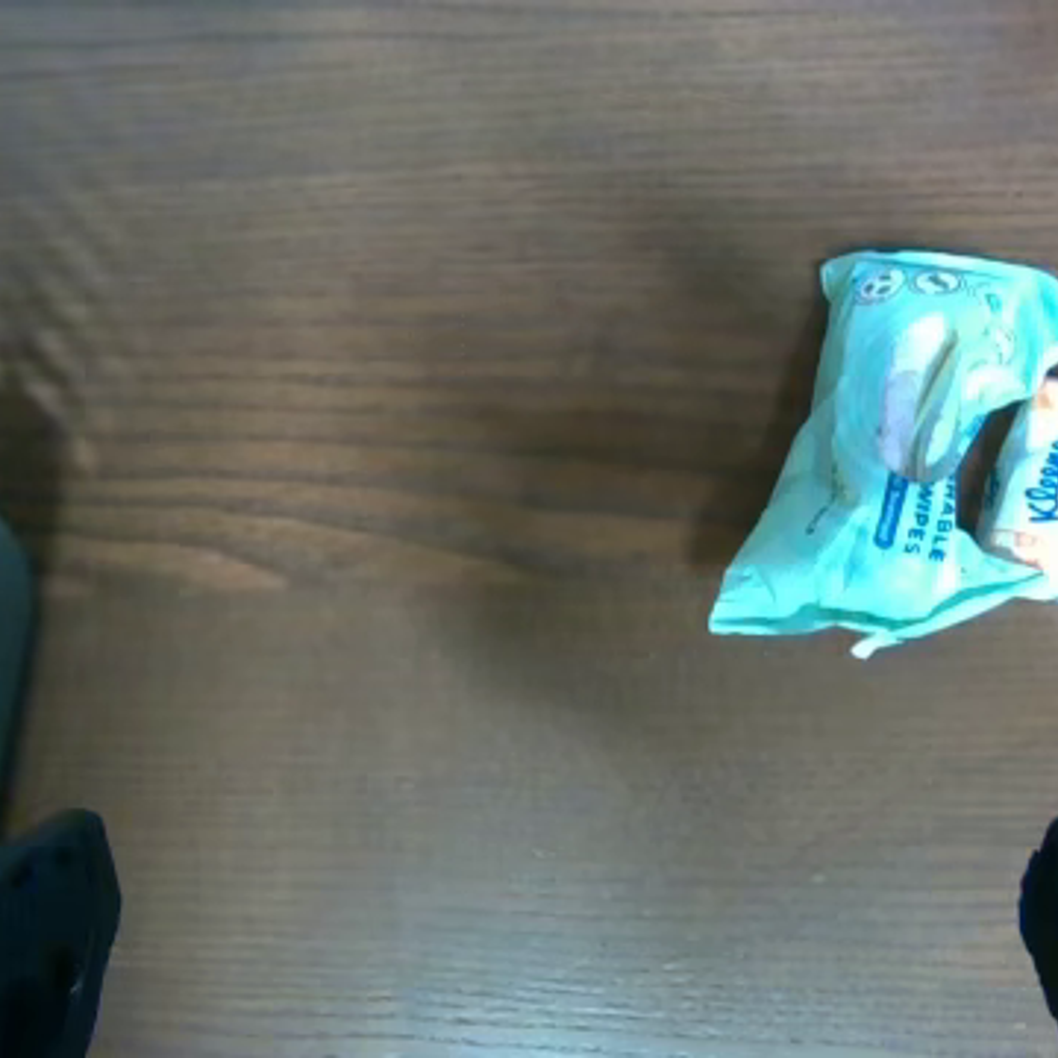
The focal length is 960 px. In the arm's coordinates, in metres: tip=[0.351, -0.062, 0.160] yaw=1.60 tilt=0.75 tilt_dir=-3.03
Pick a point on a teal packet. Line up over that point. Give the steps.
Teal packet: pixel (859, 559)
Where the gripper would land: (603, 838)
Error right in the image ≈ 0.062 m
Error up in the image ≈ 0.064 m
Image right, in the arm's axes = (cos(yaw), sin(yaw)) = (cos(1.60), sin(1.60)) = (-0.029, 1.000)
Image up, in the arm's axes = (-sin(yaw), cos(yaw)) = (-1.000, -0.029)
Move = error right × image right + error up × image up = 0.062 × (-0.029, 1.000) + 0.064 × (-1.000, -0.029) = (-0.066, 0.060) m
New position = tip + move = (0.351, -0.062) + (-0.066, 0.060) = (0.285, -0.002) m
Length of the move = √((-0.066)² + 0.060²) = 0.089 m
Lined up before the move (within 0.02 m)? 0.089 ≥ 0.02, so no
